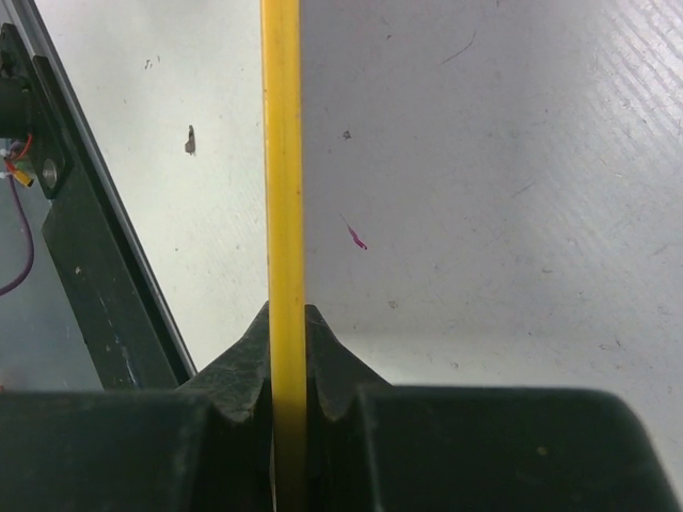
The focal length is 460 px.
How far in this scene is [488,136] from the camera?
209 millimetres

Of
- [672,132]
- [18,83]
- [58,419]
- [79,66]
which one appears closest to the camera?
[58,419]

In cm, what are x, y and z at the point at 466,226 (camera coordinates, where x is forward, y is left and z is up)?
(22.1, -5.8, 1.4)

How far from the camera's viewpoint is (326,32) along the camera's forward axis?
249 millimetres

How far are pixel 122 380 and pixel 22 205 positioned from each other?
0.894 ft

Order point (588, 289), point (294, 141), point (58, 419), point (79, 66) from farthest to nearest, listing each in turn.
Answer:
point (79, 66), point (588, 289), point (294, 141), point (58, 419)

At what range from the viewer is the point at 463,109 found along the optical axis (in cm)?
21.3

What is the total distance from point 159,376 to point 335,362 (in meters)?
0.35

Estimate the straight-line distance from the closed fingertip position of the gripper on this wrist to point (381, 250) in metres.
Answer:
0.11

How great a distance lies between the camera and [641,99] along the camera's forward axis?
0.579 feet

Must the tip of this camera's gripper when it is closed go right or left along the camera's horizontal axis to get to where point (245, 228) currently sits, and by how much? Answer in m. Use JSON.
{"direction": "left", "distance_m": 0.048}

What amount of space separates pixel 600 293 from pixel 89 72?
17.09 inches

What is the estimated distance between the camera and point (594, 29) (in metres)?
0.18

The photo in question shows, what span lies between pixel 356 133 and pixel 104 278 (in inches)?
12.37

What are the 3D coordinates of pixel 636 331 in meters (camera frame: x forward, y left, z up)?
(0.188, -0.113, -0.029)

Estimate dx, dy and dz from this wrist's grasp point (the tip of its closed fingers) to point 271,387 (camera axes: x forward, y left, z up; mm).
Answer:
(-68, -4, -5)

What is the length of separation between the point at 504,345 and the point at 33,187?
1.743 ft

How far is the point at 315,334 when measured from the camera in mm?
113

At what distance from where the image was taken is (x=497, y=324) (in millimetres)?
219

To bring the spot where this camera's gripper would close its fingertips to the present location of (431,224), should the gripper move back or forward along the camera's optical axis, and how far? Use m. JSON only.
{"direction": "forward", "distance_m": 0.082}

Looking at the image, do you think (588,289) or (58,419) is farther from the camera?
(588,289)

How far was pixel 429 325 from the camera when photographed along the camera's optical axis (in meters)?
0.24

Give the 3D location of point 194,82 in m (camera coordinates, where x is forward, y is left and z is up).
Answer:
(0.318, 0.103, 0.122)

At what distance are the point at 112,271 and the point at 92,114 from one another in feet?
0.48

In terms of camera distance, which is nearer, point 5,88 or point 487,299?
point 487,299

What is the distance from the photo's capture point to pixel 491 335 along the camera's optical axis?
22.2cm
